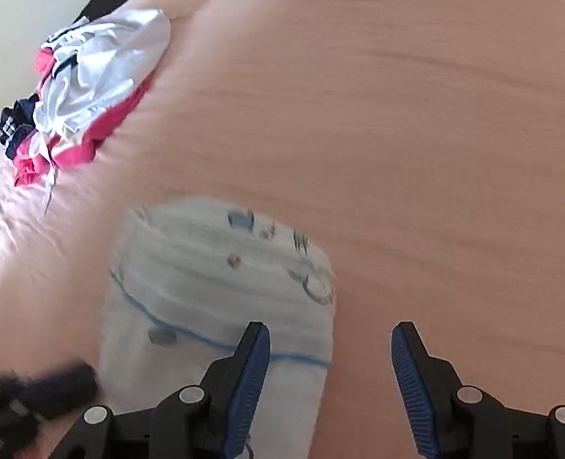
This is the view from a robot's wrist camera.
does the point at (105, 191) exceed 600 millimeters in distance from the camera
nope
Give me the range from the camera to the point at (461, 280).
approx. 151 millimeters
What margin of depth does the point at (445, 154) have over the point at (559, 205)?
approx. 42 millimeters
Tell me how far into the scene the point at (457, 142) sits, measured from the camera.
approx. 192 millimeters
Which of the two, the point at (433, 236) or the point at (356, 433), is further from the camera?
the point at (433, 236)
